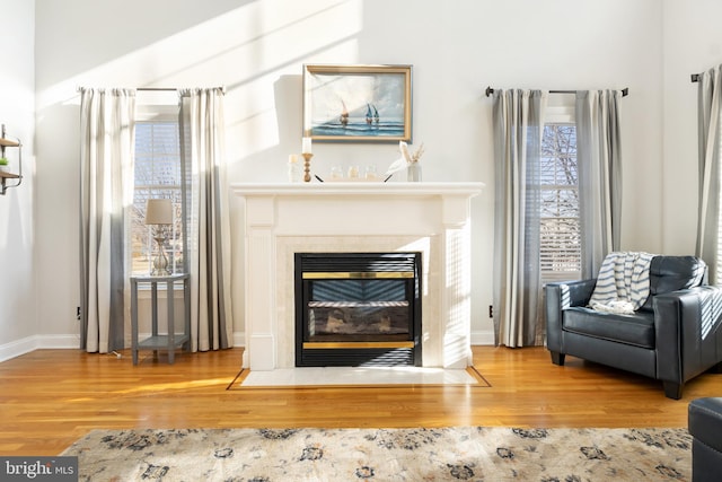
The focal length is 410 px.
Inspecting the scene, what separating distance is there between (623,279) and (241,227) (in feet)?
11.1

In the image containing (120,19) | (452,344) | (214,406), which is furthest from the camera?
(120,19)

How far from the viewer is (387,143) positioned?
3879mm

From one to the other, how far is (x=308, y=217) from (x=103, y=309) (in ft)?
7.04

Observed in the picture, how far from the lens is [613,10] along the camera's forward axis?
3.96 m

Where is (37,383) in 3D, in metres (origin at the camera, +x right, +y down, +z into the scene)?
(-2.33, 1.02, 2.94)

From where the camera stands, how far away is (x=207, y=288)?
3744 mm

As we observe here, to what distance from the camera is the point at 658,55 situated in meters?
3.98

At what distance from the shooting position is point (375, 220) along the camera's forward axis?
327 centimetres

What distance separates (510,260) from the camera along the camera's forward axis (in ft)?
12.4

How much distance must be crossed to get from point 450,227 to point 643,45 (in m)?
2.82

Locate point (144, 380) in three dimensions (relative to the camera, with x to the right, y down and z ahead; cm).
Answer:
(-158, 103, 299)

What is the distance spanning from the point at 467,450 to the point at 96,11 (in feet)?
15.5

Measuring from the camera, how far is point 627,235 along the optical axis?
158 inches

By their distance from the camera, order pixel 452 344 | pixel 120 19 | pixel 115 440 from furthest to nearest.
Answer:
pixel 120 19 → pixel 452 344 → pixel 115 440

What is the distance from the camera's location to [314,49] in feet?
12.7

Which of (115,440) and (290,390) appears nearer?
(115,440)

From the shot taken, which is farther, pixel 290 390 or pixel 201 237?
pixel 201 237

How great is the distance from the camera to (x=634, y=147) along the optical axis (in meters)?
4.00

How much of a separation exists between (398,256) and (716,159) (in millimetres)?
2755

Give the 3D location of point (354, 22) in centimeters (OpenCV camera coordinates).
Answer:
(-6, -207, 387)

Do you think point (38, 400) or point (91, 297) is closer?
point (38, 400)

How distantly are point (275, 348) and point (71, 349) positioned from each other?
2.11 metres
